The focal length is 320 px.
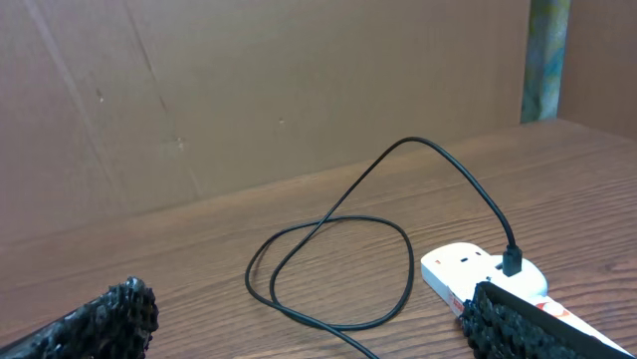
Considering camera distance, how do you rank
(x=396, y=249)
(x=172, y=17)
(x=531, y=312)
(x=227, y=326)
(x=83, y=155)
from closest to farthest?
(x=531, y=312) → (x=227, y=326) → (x=396, y=249) → (x=172, y=17) → (x=83, y=155)

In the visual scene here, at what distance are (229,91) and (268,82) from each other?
0.233 feet

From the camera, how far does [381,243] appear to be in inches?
16.02

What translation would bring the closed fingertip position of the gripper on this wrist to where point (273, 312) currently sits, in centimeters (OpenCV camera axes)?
(-4.4, 10.7, 24.5)

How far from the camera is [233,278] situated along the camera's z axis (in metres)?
0.402

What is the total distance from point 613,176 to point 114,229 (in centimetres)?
80.0

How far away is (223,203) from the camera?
0.601 meters

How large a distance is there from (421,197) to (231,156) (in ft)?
1.167

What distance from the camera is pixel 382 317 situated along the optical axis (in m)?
0.304

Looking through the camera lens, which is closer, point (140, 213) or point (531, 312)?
point (531, 312)

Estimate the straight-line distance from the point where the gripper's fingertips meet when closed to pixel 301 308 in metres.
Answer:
0.262

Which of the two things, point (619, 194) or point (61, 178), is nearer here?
point (619, 194)

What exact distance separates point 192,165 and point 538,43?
0.725 meters

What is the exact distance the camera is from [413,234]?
40.9 cm

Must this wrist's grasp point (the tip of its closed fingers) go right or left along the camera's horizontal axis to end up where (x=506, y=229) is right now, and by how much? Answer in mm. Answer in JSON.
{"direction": "right", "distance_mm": 142}

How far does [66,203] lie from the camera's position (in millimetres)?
616

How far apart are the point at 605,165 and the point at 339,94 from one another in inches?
16.69

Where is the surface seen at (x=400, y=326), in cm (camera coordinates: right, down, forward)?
(7.8, 13.6, 29.4)

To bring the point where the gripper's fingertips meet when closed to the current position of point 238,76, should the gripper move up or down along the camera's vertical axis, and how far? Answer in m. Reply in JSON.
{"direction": "up", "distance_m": 0.214}

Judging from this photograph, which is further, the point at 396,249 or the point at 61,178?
the point at 61,178

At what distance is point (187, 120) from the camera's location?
58.7cm

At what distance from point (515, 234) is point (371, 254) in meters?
0.167

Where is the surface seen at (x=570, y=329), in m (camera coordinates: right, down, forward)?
(0.052, 0.031, 0.065)

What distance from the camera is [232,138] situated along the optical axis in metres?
0.608

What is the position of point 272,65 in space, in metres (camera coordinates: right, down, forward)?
(-0.076, -0.199, 0.569)

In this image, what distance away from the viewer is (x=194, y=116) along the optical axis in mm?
586

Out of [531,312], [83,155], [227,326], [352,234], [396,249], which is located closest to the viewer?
[531,312]
